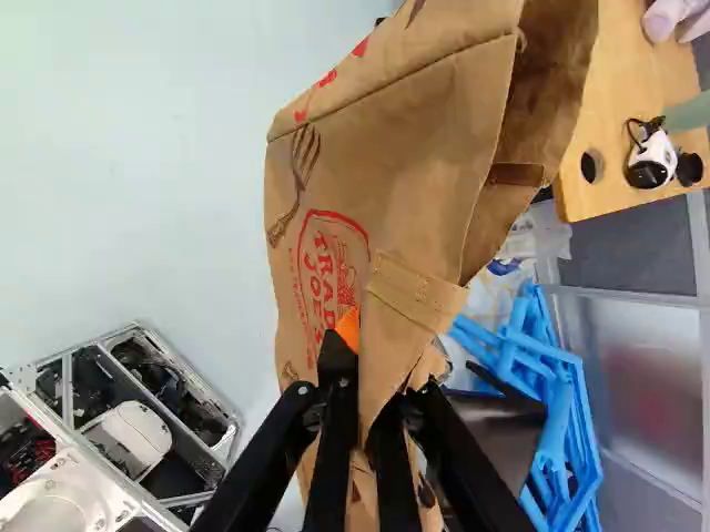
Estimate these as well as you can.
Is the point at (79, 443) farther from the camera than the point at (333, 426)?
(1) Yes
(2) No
1
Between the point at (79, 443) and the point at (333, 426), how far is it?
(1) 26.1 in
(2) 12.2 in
1
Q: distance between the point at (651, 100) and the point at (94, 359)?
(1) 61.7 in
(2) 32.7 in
1
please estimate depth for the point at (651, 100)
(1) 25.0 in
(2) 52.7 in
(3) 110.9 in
1
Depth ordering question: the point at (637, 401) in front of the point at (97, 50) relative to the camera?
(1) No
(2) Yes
1
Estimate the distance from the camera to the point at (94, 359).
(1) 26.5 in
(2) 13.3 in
1
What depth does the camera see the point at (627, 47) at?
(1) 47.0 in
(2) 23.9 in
2
